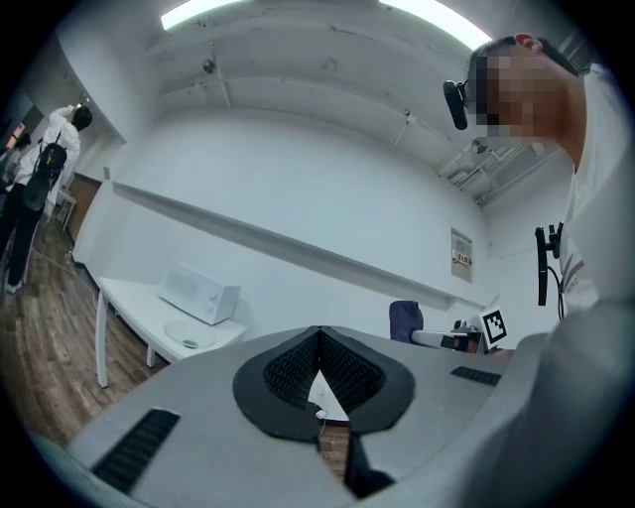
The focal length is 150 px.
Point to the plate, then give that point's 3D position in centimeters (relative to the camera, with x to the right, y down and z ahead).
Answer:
[191,335], at (-57.7, 38.0, 51.0)

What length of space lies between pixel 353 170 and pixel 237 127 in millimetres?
1510

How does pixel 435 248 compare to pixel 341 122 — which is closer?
pixel 435 248

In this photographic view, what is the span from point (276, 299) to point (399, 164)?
1.952 m

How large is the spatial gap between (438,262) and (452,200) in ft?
3.276

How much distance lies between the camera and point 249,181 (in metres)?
1.195

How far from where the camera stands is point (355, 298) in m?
1.212

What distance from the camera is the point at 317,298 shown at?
1180 mm

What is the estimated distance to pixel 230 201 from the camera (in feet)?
3.690

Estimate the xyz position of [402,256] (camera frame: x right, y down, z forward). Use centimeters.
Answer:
(72.6, 2.9, 119.0)

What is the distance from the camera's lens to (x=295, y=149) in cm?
134.5

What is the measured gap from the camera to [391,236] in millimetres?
1222

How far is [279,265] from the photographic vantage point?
121.0 centimetres

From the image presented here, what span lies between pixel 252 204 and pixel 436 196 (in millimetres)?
1983

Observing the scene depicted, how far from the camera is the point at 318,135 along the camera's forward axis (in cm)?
144.1

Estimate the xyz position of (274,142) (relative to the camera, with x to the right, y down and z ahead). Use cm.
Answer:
(-46.6, -118.3, 134.5)

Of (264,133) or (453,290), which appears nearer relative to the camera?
(453,290)
